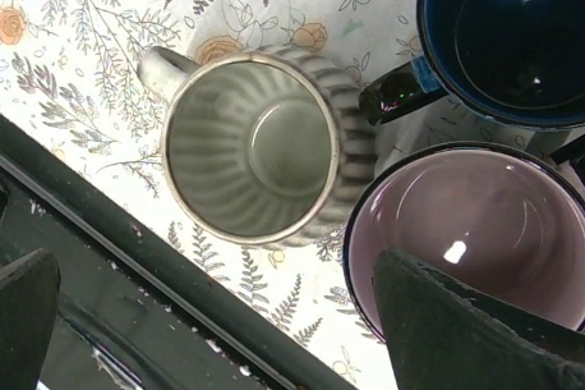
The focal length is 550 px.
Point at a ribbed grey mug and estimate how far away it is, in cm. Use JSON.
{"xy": [267, 138], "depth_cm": 31.9}
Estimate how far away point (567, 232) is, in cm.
20.5
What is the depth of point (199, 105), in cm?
27.5
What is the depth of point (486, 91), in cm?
26.2
